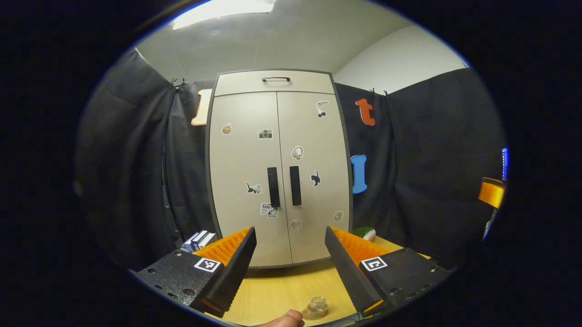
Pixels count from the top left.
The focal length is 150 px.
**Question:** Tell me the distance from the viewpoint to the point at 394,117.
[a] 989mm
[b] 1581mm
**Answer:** a

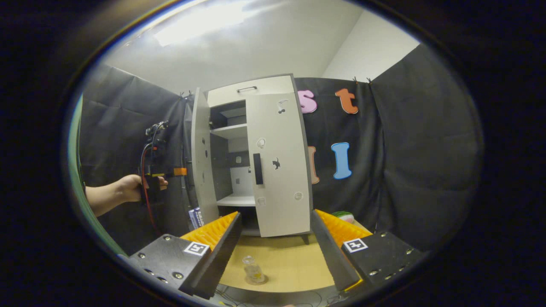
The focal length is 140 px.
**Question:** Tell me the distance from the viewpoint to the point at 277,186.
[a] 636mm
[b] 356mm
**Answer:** a

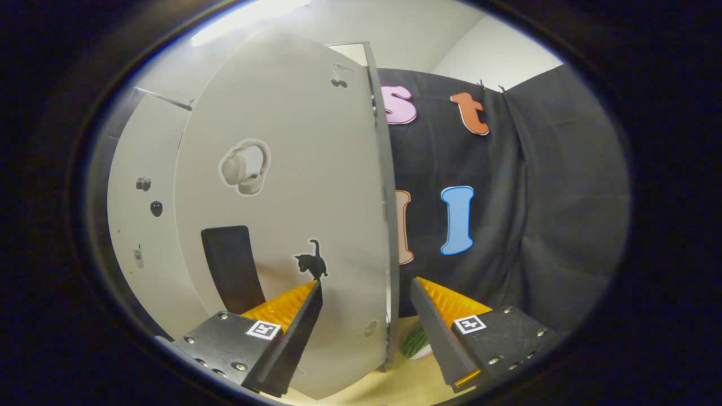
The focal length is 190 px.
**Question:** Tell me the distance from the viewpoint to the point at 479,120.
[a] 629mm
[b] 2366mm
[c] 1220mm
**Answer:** a

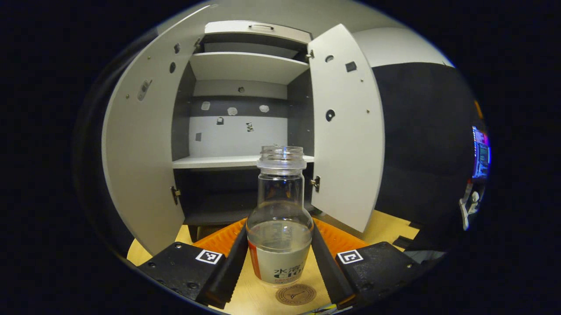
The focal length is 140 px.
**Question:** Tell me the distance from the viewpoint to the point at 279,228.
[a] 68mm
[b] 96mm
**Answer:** b

